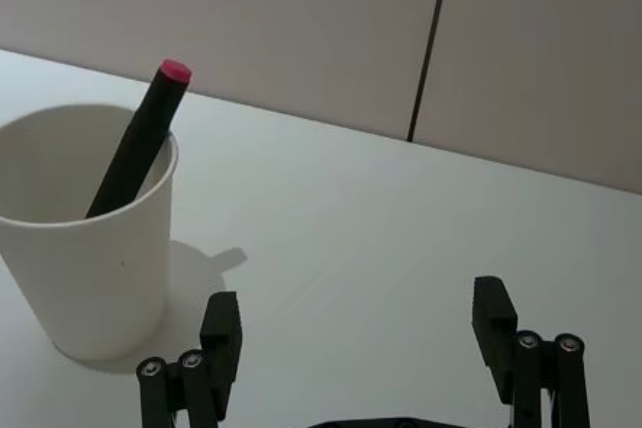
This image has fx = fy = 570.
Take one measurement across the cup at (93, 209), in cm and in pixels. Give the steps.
Physical size ≈ 13.5 cm
Edge pixels: (32, 111), (163, 320)
Size in the image = √((163 − 32)² + (320 − 111)²) = 247 px
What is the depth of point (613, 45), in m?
0.40
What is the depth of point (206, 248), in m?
0.38
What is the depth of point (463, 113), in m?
0.47
